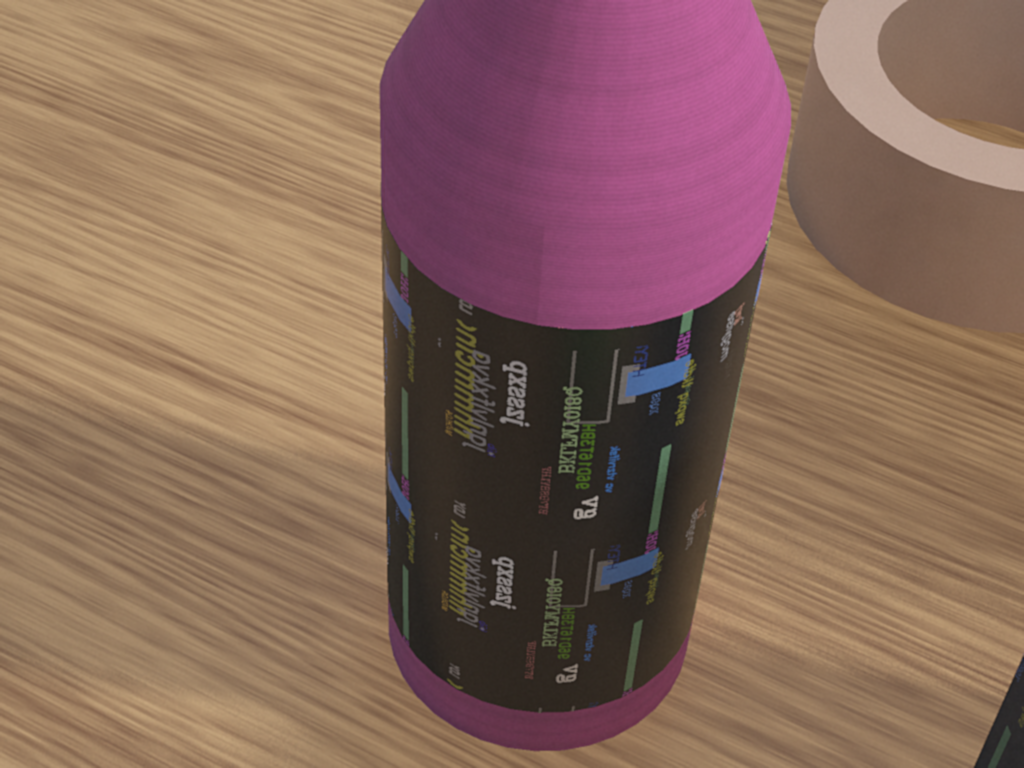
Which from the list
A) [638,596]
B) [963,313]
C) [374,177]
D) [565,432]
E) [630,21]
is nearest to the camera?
[630,21]

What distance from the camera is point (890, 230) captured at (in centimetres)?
45.5

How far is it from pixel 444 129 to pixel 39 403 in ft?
0.66

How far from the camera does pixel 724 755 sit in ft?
1.21

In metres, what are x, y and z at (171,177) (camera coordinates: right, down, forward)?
(-0.097, -0.059, 0.493)

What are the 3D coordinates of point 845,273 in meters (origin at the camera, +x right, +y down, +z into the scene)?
(0.092, -0.030, 0.475)

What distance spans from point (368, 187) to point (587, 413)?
0.22 metres

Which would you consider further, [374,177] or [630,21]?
[374,177]

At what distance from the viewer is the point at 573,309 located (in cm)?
27.4

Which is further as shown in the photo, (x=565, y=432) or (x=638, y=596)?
(x=638, y=596)

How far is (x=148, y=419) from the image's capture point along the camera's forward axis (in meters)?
0.43

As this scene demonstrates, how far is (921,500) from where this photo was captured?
1.381 ft

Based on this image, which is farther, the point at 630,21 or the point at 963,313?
the point at 963,313

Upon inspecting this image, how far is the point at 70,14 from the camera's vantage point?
0.55 metres

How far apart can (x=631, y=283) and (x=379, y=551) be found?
15.2 cm

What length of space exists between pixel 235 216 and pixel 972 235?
0.653 feet

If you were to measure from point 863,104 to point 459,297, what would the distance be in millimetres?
206

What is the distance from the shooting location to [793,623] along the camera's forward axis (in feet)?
1.29

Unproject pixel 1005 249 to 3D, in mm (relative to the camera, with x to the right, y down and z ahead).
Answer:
(126, -34, 443)

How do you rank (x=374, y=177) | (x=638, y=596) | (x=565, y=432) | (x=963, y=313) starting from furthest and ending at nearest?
(x=374, y=177) > (x=963, y=313) > (x=638, y=596) > (x=565, y=432)

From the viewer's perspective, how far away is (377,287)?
0.47 m

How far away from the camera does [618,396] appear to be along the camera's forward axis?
289 millimetres

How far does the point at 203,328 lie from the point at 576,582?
16.5 centimetres
